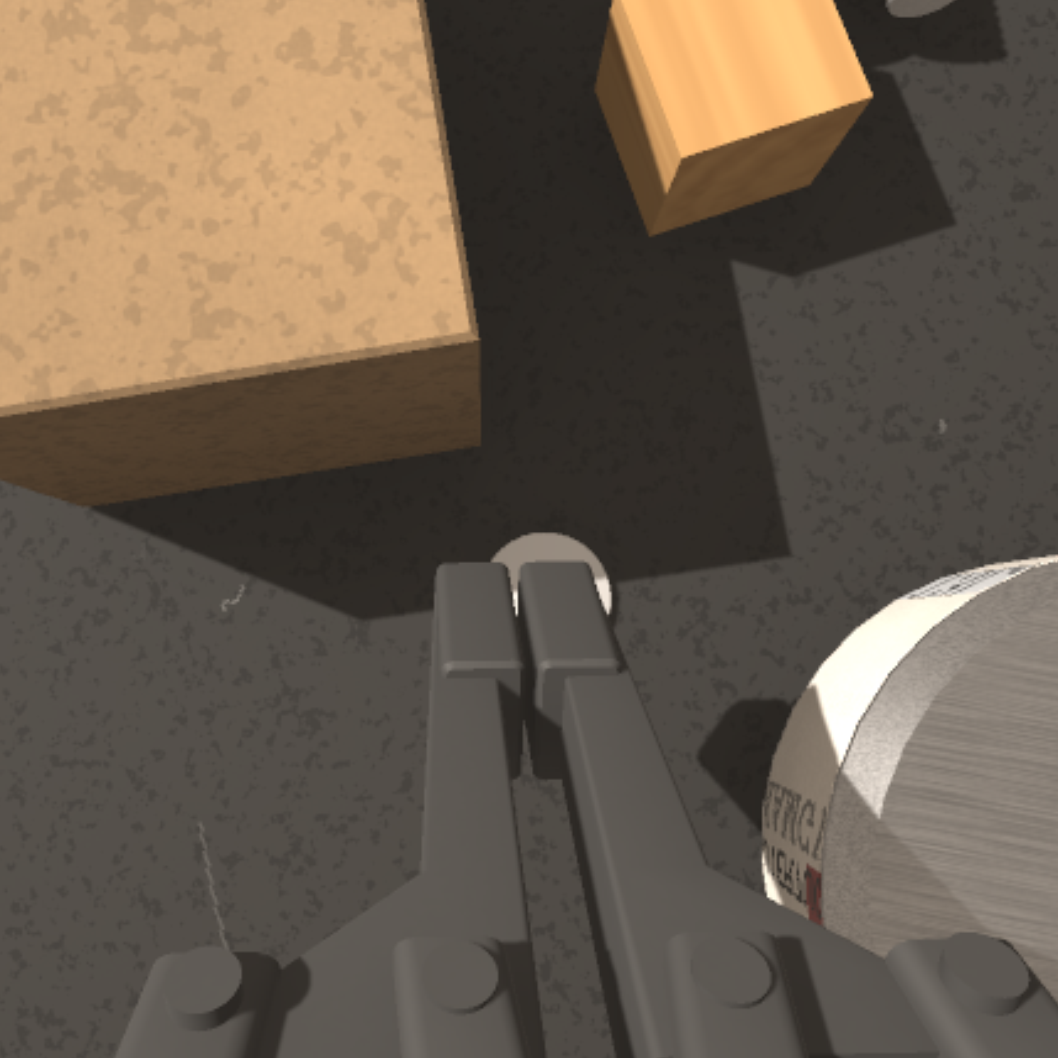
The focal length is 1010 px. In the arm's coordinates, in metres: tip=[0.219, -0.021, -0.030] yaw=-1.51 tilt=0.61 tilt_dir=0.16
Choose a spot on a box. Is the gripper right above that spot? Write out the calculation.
Box: pixel (151, 188)
Where the gripper would land if lowered straight down: (503, 622)
Error right in the image ≈ -0.037 m
Error up in the image ≈ 0.045 m
Image right, in the arm's axes = (cos(yaw), sin(yaw)) = (cos(-1.51), sin(-1.51)) = (0.061, -0.998)
Image up, in the arm's axes = (-sin(yaw), cos(yaw)) = (0.998, 0.061)
Move = error right · image right + error up · image up = -0.037 · (0.061, -0.998) + 0.045 · (0.998, 0.061) = (0.043, 0.040) m
New position = tip + move = (0.219, -0.021) + (0.043, 0.040) = (0.262, 0.019) m
Length of the move = √(0.043² + 0.040²) = 0.059 m
Lined up (within 0.02 m)? 0.059 ≥ 0.02, so no
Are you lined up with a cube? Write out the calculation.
Cube: pixel (726, 80)
Where the gripper would land if lowered straight down: (503, 622)
Error right in the image ≈ 0.033 m
Error up in the image ≈ 0.073 m
Image right, in the arm's axes = (cos(yaw), sin(yaw)) = (cos(-1.51), sin(-1.51)) = (0.061, -0.998)
Image up, in the arm's axes = (-sin(yaw), cos(yaw)) = (0.998, 0.061)
Move = error right · image right + error up · image up = 0.033 · (0.061, -0.998) + 0.073 · (0.998, 0.061) = (0.075, -0.028) m
New position = tip + move = (0.219, -0.021) + (0.075, -0.028) = (0.294, -0.049) m
Length of the move = √(0.075² + (-0.028)²) = 0.080 m
Lined up (within 0.02 m)? 0.080 ≥ 0.02, so no
